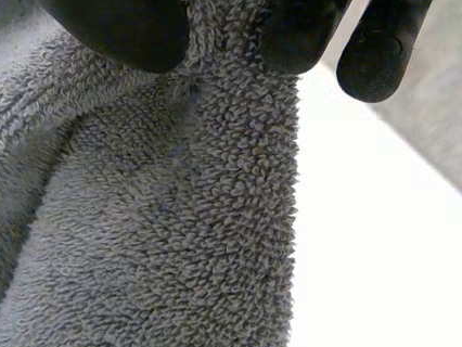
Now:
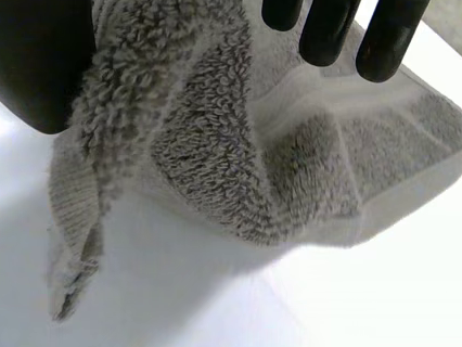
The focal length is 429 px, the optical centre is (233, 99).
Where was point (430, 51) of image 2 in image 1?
out of view
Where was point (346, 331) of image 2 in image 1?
out of view
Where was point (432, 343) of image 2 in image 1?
out of view
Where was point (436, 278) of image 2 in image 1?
out of view
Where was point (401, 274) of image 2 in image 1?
out of view
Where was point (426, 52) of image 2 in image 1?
out of view
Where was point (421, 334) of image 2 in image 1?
out of view
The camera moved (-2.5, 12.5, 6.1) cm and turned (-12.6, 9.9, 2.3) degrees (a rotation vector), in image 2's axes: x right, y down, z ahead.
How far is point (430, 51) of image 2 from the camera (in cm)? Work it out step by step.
Match in image 1: out of view, so can't triangulate
Depth by eye ≈ 54.6 cm
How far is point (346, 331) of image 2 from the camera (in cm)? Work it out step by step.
Match in image 1: out of view, so can't triangulate
Depth by eye ≈ 17.5 cm
